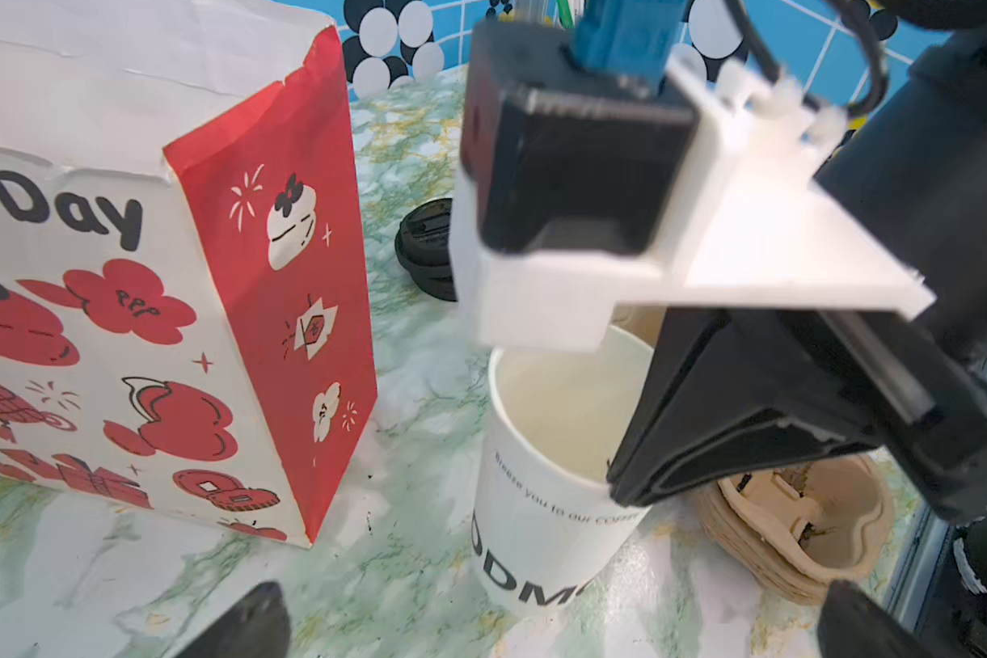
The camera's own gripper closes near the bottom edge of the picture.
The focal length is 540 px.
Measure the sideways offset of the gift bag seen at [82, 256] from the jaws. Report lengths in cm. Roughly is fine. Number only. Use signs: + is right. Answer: -15
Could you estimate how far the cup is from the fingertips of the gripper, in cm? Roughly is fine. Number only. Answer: 11
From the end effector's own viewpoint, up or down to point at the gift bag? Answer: up
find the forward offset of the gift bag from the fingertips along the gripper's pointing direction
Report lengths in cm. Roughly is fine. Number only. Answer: 10
